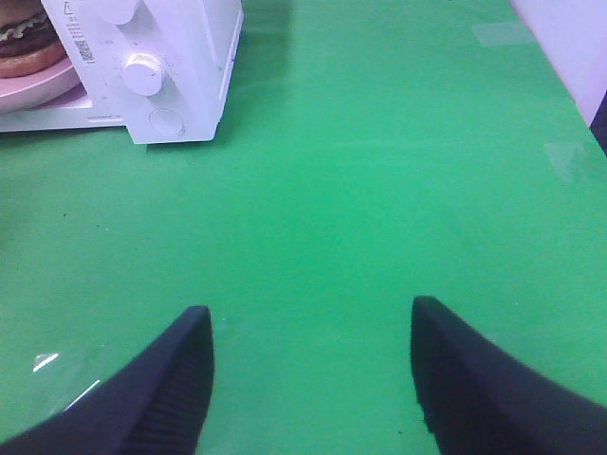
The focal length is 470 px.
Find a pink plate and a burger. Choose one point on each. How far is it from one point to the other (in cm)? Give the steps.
Pink plate: pixel (30, 90), depth ≈ 47.6 cm
Burger: pixel (30, 45), depth ≈ 49.3 cm
Difference across the image ≈ 5.2 cm
Depth difference = 49.3 - 47.6 = 1.7 cm
Distance = sqrt(difference across the image^2 + depth difference^2) = sqrt(5.2^2 + 1.7^2) = 5.5 cm
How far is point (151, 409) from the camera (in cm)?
7.5
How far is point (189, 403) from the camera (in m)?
0.097
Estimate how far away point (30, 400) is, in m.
0.368
